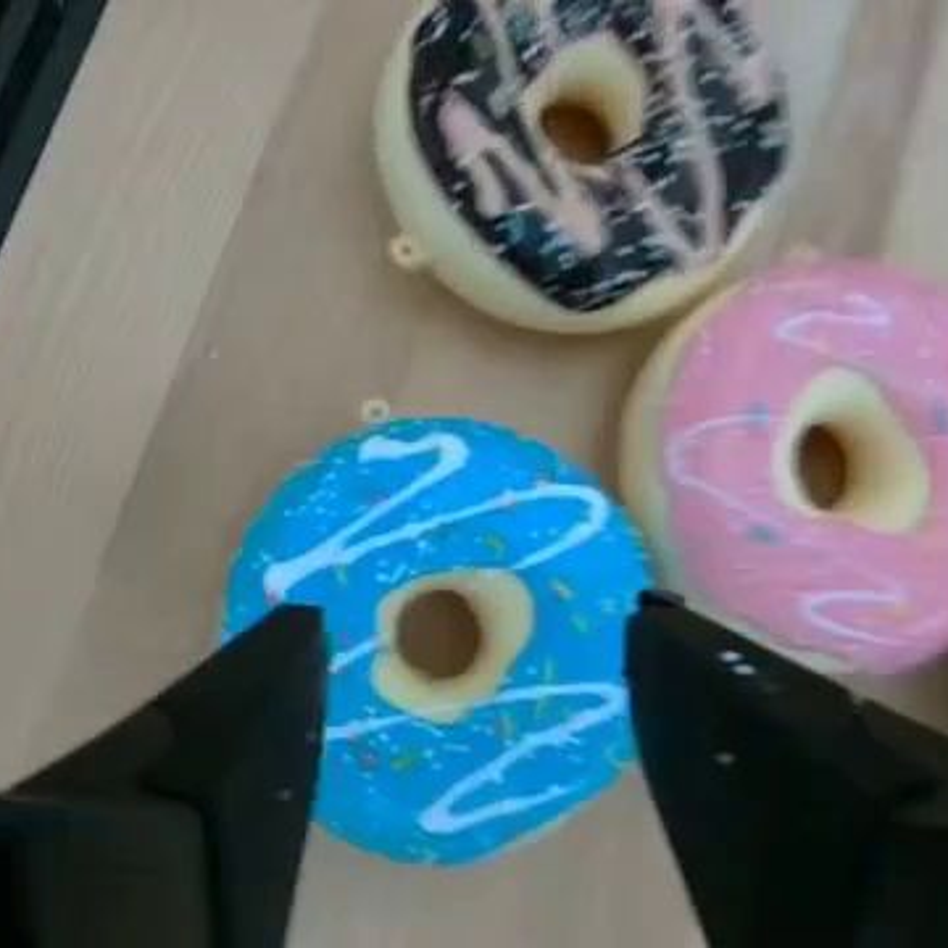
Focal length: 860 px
**Question:** If the photo were rotated 90 degrees clockwise, which would be further right: the tiny blue donut seen at (438, 504) or the pink frosted donut seen at (838, 359)?
A: the tiny blue donut
B: the pink frosted donut
**Answer:** B

**Question:** Which direction, right or left from the camera's perspective, does the pink frosted donut seen at (838, 359) travel if someone pushes it directly away from the tiny blue donut seen at (438, 504)?
A: left
B: right
**Answer:** B

**Question:** If the camera image were accidentally flipped horizontally once, which side of the gripper would the pink frosted donut seen at (838, 359) be on, left or right?
A: right
B: left
**Answer:** B

